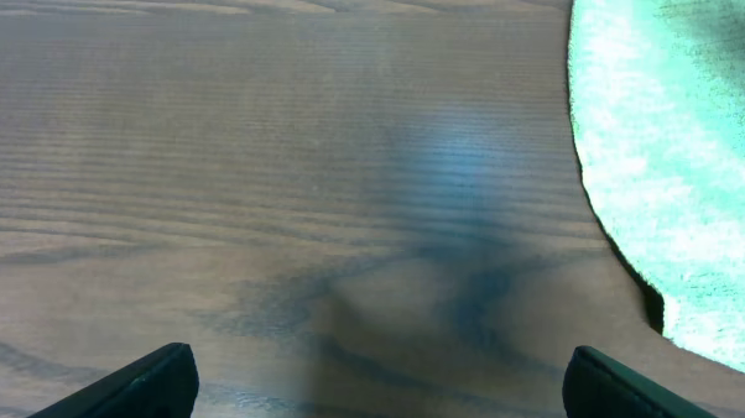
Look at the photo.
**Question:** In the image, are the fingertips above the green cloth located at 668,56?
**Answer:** No

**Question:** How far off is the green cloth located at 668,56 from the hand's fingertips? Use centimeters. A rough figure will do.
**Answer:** Roughly 29 cm

